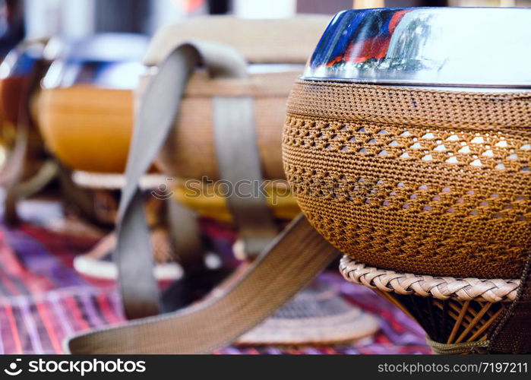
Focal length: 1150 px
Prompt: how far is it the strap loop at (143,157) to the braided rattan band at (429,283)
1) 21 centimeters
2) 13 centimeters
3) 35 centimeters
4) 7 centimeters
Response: 3

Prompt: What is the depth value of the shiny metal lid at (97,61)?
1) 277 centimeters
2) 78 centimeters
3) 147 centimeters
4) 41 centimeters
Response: 3

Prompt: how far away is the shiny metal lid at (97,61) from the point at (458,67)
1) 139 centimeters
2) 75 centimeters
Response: 2

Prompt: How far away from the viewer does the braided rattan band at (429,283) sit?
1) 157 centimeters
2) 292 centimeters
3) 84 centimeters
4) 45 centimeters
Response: 3

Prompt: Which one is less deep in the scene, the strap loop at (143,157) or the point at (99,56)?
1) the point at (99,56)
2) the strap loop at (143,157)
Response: 2

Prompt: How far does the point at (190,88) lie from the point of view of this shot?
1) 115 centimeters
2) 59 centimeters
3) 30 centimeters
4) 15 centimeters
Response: 1

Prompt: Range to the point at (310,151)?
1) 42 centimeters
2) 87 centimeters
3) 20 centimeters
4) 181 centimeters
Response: 2

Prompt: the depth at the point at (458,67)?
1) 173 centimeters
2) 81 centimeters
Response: 2

